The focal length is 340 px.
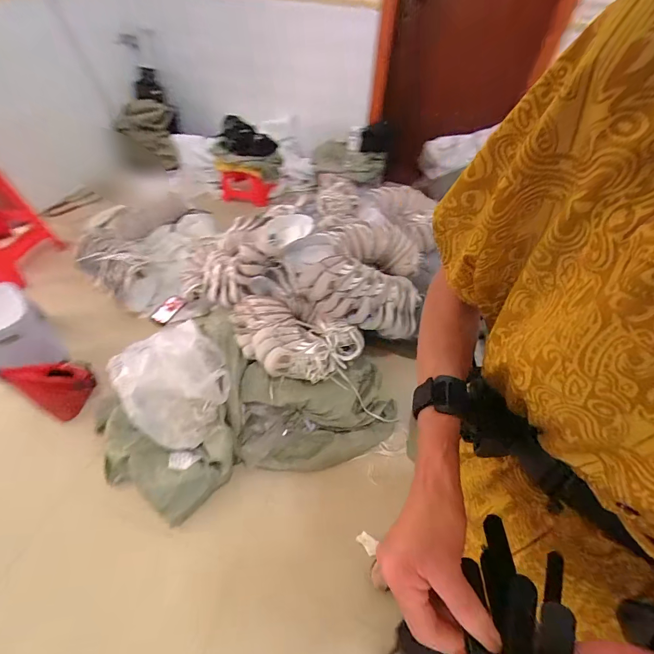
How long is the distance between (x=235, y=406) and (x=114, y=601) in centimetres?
66.9

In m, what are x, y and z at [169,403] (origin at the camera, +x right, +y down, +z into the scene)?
(-0.536, 0.260, 1.161)

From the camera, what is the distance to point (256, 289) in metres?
1.289

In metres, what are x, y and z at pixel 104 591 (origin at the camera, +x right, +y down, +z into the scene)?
(-0.683, 0.814, 1.048)

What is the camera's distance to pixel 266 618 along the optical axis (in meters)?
1.066

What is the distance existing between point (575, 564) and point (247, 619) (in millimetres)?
1156

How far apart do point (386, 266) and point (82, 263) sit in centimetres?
147.8

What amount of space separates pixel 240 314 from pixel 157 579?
904 millimetres

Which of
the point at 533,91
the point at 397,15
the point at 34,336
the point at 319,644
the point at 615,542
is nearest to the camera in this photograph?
the point at 533,91

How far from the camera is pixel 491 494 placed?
0.336m

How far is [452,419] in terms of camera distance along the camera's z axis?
0.946 ft

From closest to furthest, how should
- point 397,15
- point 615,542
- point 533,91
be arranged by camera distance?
1. point 533,91
2. point 615,542
3. point 397,15

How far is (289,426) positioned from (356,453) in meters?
0.251

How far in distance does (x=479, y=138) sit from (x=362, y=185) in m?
0.805

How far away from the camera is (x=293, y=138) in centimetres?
238.9

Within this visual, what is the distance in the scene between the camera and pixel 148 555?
3.715 ft

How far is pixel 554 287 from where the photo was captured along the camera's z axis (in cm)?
21.9

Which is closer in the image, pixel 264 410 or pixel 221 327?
pixel 264 410

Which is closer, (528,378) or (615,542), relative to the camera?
(528,378)

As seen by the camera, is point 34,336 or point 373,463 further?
point 34,336

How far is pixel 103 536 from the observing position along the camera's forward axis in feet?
3.674

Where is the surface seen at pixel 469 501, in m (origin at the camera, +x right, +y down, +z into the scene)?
(0.149, 0.183, 0.358)

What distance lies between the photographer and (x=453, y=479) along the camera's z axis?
26.1cm
